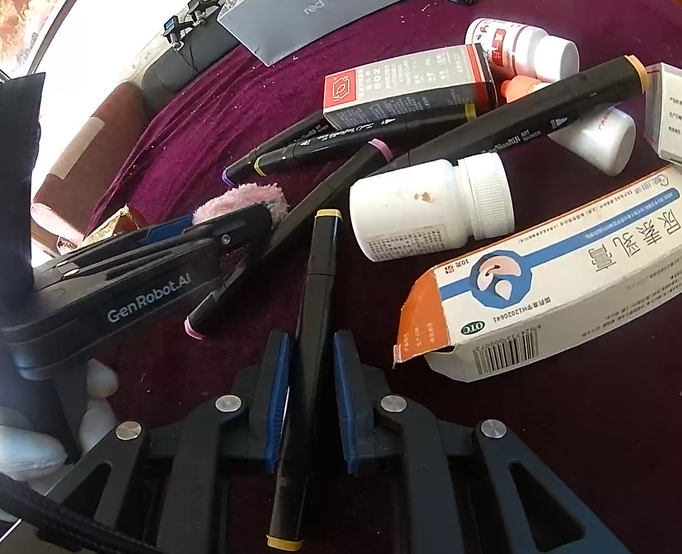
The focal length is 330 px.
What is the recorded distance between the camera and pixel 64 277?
102 millimetres

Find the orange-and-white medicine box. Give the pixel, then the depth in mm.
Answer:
(570, 276), 79 mm

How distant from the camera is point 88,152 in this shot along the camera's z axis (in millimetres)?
1127

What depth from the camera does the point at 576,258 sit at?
0.08 metres

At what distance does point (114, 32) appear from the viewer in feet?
3.61

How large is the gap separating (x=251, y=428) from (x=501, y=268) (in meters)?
0.08

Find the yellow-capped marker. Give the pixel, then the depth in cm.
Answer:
(309,334), 11.8 cm

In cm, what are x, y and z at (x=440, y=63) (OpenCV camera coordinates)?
(5.2, -10.3, 13.2)

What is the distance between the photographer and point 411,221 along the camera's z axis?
10.8 centimetres

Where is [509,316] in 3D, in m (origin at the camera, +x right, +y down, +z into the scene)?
(0.048, 0.011, 0.084)

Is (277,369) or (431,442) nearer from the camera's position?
(431,442)

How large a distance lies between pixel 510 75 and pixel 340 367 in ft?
0.52

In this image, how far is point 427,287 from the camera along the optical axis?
10.4cm

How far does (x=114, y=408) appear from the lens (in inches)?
7.57

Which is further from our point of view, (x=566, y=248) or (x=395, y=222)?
(x=395, y=222)

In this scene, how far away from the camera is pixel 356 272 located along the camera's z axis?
0.14 meters

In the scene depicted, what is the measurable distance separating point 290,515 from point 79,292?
10.0 centimetres

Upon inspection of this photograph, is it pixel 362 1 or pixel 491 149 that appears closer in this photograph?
pixel 491 149

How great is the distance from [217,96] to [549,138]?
44.1 centimetres
